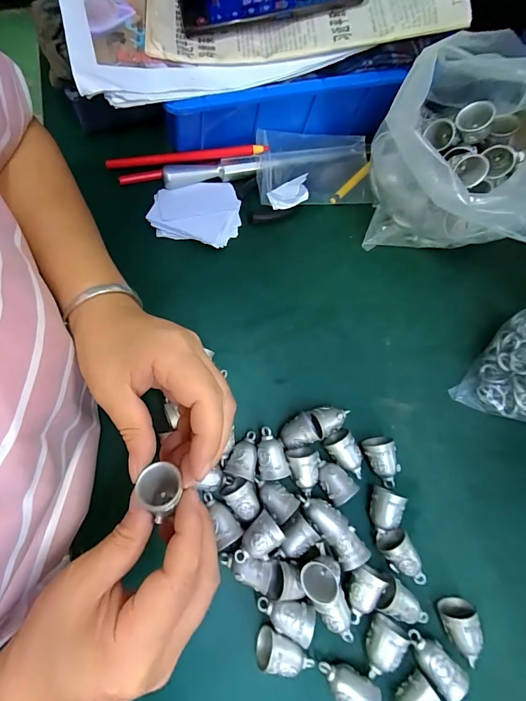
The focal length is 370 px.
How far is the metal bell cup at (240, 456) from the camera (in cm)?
29.2
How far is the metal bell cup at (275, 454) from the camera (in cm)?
29.3
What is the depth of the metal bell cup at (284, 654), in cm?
25.3
